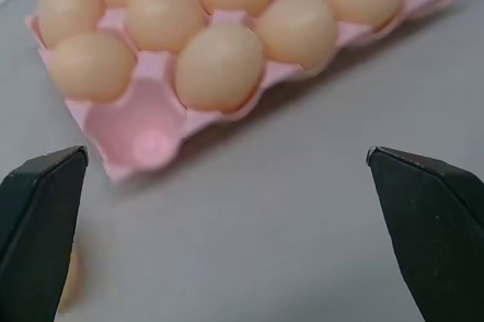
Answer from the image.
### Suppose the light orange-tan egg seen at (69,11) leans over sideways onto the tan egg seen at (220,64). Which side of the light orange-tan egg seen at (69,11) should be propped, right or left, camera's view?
right

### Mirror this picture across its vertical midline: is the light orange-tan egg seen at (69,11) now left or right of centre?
right

